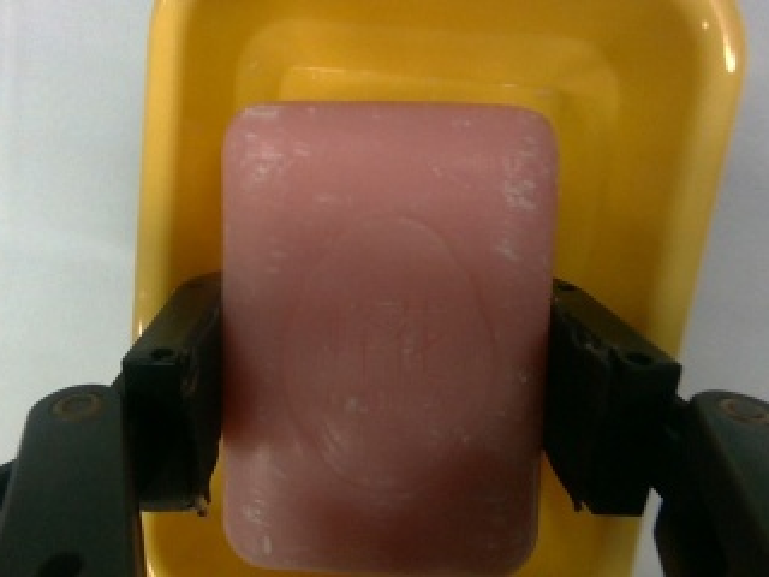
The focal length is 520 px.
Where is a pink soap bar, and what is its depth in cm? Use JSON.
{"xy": [385, 325], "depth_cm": 6.8}
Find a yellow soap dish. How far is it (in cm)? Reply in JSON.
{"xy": [176, 181], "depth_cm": 9.1}
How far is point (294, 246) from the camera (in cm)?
6.7
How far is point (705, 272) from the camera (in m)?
0.12
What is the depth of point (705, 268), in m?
0.12
